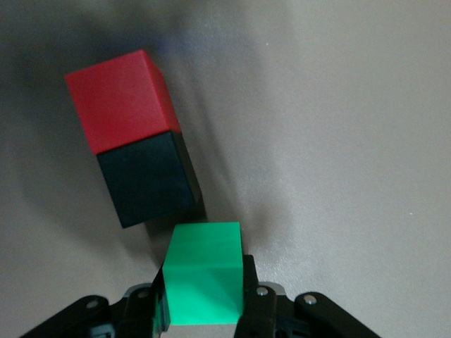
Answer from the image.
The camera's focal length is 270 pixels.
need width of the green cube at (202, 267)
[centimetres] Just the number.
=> 4
